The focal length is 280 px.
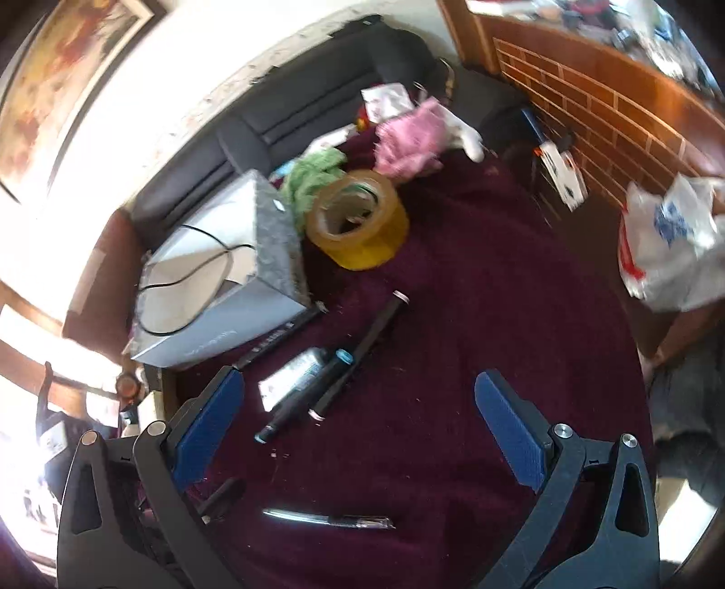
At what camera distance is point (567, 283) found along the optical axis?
0.623 ft

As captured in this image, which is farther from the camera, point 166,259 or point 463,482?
point 166,259

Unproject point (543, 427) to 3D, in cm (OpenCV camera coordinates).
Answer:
(5.8, 4.1, 6.6)

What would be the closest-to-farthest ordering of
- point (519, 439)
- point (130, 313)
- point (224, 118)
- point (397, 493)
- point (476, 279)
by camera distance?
point (519, 439) < point (397, 493) < point (476, 279) < point (224, 118) < point (130, 313)

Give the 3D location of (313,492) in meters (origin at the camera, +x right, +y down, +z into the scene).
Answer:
(-0.044, 0.188, 0.217)

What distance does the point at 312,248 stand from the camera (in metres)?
0.364

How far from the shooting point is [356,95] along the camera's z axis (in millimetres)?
998

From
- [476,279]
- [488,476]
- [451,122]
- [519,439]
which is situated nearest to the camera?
[519,439]

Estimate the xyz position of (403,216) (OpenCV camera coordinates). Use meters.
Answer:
(0.048, -0.086, 0.290)

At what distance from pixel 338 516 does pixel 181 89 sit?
173.6cm

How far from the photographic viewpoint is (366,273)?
0.306 m

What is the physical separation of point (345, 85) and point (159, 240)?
134.8 centimetres

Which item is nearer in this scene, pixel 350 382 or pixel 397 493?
pixel 397 493

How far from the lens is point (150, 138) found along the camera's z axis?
1073 millimetres

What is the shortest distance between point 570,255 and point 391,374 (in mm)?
197

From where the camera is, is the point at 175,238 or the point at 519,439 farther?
the point at 175,238

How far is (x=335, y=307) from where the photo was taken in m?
0.305

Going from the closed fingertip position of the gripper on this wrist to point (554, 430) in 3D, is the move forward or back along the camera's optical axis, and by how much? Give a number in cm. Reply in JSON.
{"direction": "back", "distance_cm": 6.5}

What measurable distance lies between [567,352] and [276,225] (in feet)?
1.076

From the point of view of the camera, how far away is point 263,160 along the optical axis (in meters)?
1.136

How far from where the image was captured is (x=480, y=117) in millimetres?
700

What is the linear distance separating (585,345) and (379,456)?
196mm

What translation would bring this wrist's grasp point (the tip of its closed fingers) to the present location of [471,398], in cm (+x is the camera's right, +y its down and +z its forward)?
(8.9, 4.5, 7.2)

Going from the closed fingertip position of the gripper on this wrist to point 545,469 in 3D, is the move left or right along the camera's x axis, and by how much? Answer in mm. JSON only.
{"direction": "right", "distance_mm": 52}

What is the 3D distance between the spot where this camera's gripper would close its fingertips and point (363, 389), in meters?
0.129

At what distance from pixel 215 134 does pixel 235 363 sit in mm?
1243

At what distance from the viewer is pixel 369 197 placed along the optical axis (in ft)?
1.015
